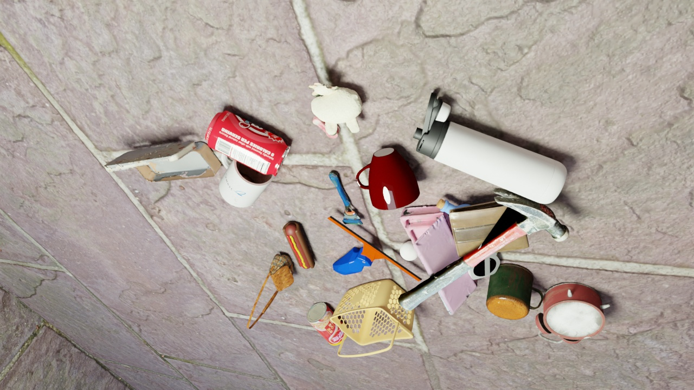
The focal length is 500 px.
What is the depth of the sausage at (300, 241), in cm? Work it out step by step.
Opposite edges: (289, 221), (309, 268)
Real size across the line of sight ≈ 11.9 cm
Size in the image = √((309 − 289)² + (268 − 221)²) = 51 px
Distance = focal length × real size ÷ size in the image = 500 × 11.9 ÷ 51 = 116.7 cm
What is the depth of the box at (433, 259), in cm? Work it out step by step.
Opposite edges: (409, 207), (458, 308)
Real size across the line of sight ≈ 22.0 cm
Size in the image = √((458 − 409)² + (308 − 207)²) = 112 px
Distance = focal length × real size ÷ size in the image = 500 × 22.0 ÷ 112 = 98.2 cm
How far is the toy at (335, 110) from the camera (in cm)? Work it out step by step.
Opposite edges: (334, 86), (334, 138)
Real size across the line of sight ≈ 8.3 cm
Size in the image = 138 − 86 = 52 px
Distance = focal length × real size ÷ size in the image = 500 × 8.3 ÷ 52 = 79.8 cm
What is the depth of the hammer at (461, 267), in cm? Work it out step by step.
Opposite edges: (398, 301), (564, 225)
Real size across the line of sight ≈ 31.7 cm
Size in the image = √((564 − 398)² + (301 − 225)²) = 183 px
Distance = focal length × real size ÷ size in the image = 500 × 31.7 ÷ 183 = 86.6 cm
